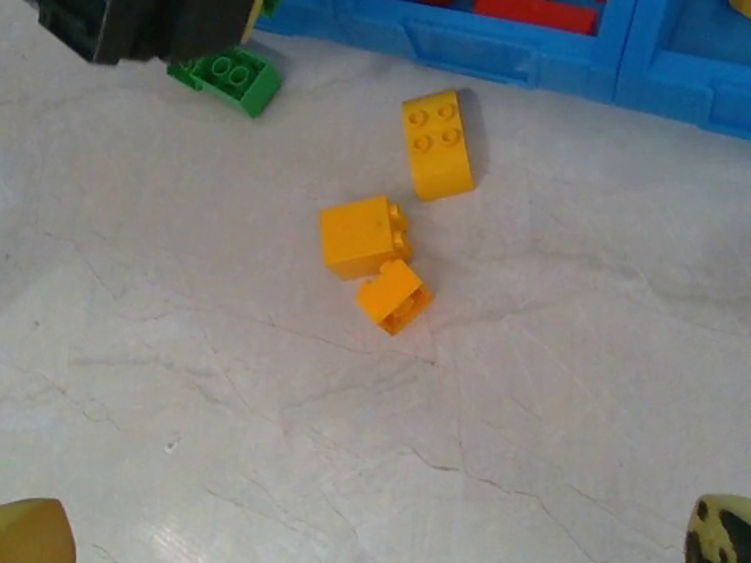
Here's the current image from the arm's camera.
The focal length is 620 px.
Tell me the sideways distance I'd have to cover to line up with the yellow-orange lego at [433, 126]. Report lengths in centimeters. Tell me briefly.
=> About 3.3 centimeters to the right, I think.
Sideways distance, fingertips to the yellow square brick at [363, 233] (centimeters)? Tell me briefly.
=> 0.5 centimeters to the left or so.
How far is the green brick at [233, 75] from my fingertips (centimeters)? Tell me briefly.
=> It measures 35.4 centimeters.
How far must the end effector travel sideways and vertically to aim directly at the blue tray at [626, 64] (centimeters)? Answer in a sentence.
=> 11.5 centimeters to the right and 4.3 centimeters up should do it.
How much farther forward along the tool axis is the yellow-orange lego at [433, 126] than the fingertips (centimeters)? Tell me briefly.
=> 28.2 centimeters more.
Advance the TCP 40 centimeters along its approach direction: would it remain short of the yellow square brick at [363, 233]? Reply YES or NO.
=> NO
